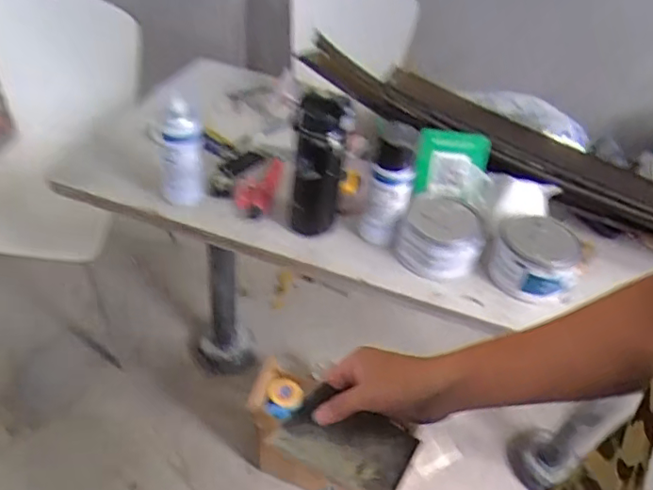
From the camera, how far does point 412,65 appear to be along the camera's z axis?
177.6 centimetres

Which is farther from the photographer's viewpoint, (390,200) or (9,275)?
(9,275)

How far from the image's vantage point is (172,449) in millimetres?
1373

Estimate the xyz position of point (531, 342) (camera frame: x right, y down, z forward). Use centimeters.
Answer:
(18.2, 8.6, 49.9)

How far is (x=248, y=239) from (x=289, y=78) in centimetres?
47.3

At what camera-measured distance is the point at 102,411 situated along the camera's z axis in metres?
1.480

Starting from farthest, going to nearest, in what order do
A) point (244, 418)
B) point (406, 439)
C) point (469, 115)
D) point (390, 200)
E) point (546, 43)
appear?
1. point (244, 418)
2. point (546, 43)
3. point (469, 115)
4. point (390, 200)
5. point (406, 439)

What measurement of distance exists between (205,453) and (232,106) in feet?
2.720

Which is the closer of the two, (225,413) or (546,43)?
(546,43)

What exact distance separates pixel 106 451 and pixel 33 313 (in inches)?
17.07

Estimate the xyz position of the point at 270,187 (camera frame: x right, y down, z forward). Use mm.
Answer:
(-99, -103, 1004)

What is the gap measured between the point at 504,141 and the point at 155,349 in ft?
3.444

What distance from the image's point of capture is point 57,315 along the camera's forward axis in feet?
4.979

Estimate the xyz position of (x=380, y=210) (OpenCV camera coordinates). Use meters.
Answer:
(0.085, -0.054, 0.890)

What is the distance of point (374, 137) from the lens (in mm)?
1064

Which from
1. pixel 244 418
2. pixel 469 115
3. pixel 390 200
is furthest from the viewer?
pixel 244 418

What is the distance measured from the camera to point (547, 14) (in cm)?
128.2

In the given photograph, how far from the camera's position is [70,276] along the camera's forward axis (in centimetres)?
139.4

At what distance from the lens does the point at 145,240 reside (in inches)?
64.22

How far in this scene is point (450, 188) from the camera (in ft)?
3.189

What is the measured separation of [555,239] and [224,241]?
0.534m

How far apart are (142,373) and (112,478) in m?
0.277

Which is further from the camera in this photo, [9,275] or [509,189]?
[9,275]
